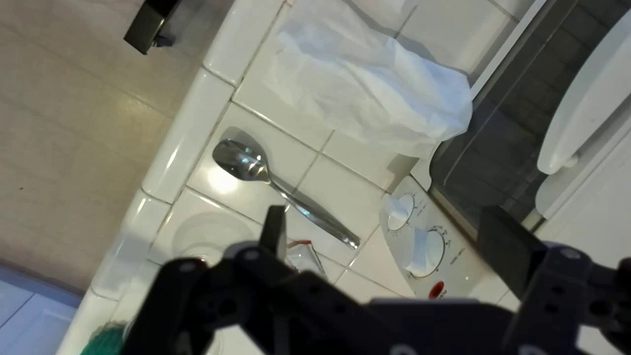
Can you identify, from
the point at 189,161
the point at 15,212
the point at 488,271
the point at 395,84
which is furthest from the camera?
the point at 15,212

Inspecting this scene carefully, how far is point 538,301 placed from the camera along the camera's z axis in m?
0.087

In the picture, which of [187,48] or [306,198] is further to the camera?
[187,48]

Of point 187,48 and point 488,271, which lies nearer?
point 488,271

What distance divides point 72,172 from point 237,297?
1.495m

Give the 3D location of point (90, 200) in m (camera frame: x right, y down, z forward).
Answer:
(-0.854, 0.085, 1.371)

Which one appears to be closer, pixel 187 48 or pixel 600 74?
pixel 600 74

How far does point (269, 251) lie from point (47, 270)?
174.4 centimetres

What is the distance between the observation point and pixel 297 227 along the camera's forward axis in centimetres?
43.7

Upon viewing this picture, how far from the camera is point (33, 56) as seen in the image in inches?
46.53

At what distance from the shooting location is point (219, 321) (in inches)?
4.49

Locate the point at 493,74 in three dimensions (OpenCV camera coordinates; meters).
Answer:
(0.176, -0.103, 0.358)

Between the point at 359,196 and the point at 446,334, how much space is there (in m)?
0.344

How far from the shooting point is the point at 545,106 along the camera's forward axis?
314 mm

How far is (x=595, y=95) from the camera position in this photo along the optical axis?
0.201m

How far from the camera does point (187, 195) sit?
41.1 cm

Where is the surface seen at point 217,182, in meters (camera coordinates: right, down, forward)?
(-0.111, 0.005, 0.408)

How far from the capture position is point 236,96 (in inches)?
14.77

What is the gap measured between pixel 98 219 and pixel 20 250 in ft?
1.110

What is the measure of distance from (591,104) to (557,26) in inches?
5.91

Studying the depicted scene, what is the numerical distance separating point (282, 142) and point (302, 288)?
31.4 cm

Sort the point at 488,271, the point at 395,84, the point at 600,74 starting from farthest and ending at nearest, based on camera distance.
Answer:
the point at 395,84
the point at 488,271
the point at 600,74

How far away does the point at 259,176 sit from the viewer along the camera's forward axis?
0.395 m
